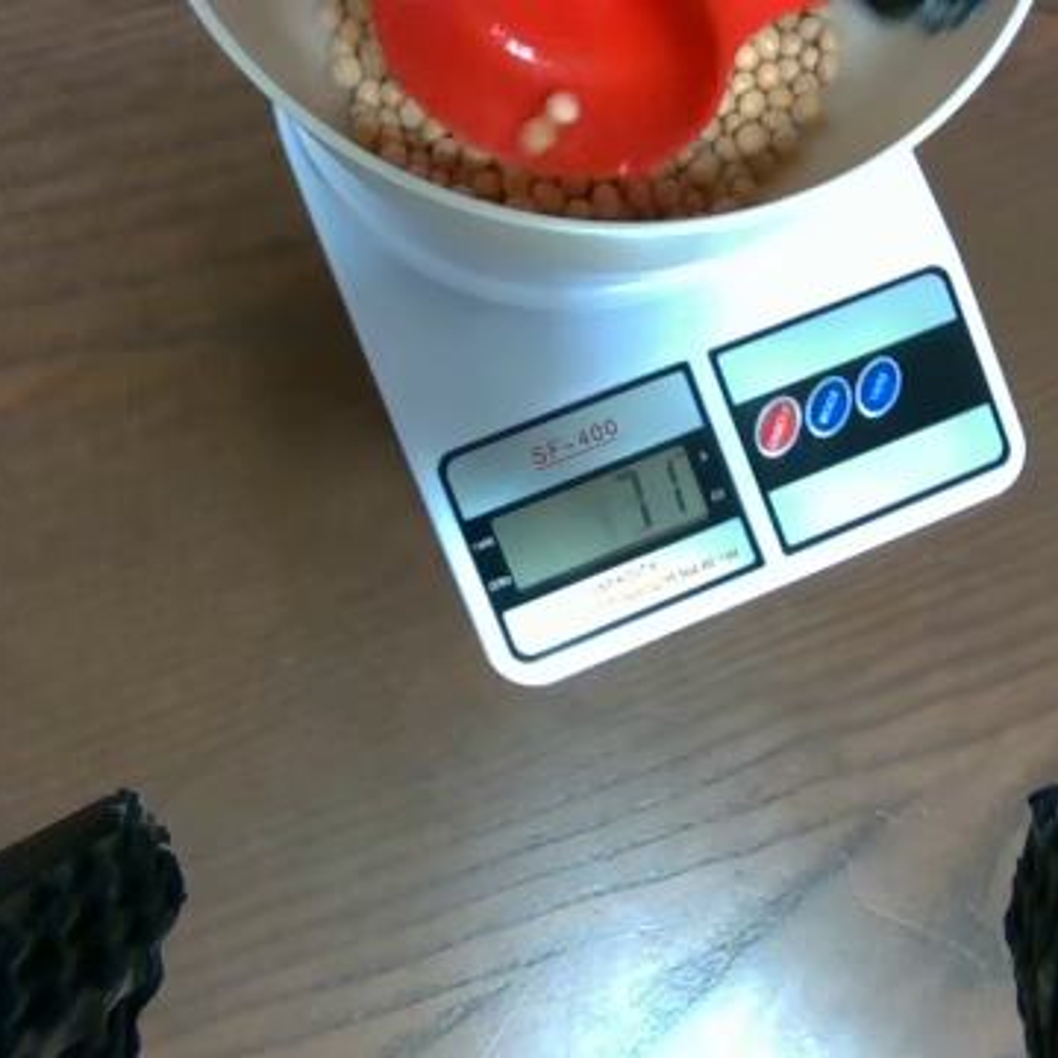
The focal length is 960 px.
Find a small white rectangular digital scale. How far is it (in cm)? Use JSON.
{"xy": [683, 436], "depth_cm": 24.5}
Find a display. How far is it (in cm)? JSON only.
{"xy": [624, 509], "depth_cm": 24.3}
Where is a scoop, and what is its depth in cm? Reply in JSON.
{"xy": [486, 57], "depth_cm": 20.0}
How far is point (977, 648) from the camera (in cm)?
26.6
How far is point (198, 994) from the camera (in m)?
0.243
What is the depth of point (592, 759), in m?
0.256
